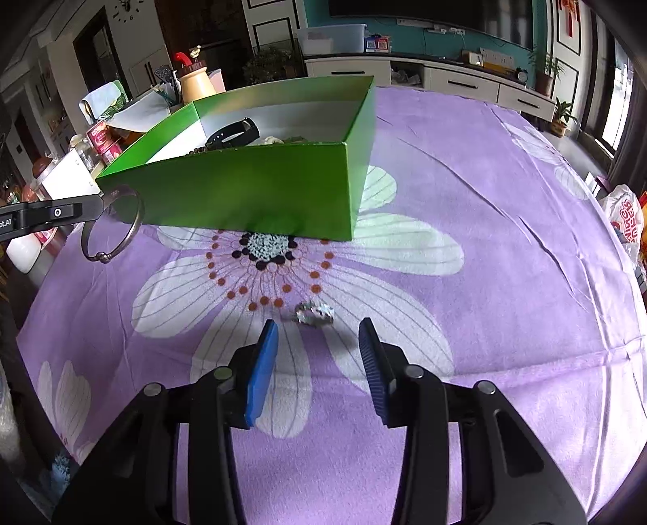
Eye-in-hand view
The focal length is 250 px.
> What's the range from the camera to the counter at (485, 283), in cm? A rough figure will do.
~14 centimetres
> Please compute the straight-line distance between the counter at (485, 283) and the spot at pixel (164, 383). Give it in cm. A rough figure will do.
~22 centimetres
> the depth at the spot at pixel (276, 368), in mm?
~124 millimetres
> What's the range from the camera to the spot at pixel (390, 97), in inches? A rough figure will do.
~15 inches
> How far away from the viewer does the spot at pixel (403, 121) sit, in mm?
~296 millimetres
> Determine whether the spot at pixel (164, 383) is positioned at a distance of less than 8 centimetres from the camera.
nope
